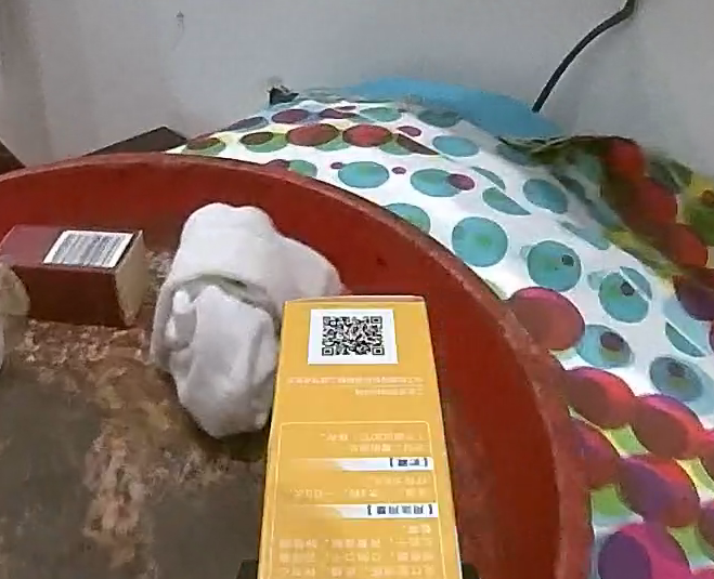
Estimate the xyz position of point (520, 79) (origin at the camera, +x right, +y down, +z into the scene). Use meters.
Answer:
(0.100, -0.134, 0.393)

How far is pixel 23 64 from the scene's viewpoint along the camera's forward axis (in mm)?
1196

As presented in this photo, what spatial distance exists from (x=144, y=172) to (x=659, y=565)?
264mm

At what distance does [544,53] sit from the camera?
0.374 m

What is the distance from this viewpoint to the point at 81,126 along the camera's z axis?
1.043 metres

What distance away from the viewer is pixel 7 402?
22.5cm

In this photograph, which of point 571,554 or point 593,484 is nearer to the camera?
point 571,554

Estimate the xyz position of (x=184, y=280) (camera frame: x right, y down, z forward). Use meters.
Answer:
(-0.056, -0.004, 0.213)

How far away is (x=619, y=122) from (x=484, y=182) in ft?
0.331

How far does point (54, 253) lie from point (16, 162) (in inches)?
59.44

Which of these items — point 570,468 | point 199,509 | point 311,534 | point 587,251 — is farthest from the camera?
point 587,251

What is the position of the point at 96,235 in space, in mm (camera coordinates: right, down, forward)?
(-105, -25, 257)

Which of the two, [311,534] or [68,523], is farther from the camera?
[68,523]

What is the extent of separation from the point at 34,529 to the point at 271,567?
134 mm

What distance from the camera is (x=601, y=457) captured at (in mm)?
218

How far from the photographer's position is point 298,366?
124mm

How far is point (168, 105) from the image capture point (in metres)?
0.768

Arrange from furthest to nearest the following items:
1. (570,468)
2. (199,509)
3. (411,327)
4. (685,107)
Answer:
(685,107)
(199,509)
(570,468)
(411,327)

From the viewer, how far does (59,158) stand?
1218 millimetres

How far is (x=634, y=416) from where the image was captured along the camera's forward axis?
0.237m

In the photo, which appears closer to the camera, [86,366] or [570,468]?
[570,468]

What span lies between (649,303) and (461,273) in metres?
0.107

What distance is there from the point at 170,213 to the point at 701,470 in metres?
0.250
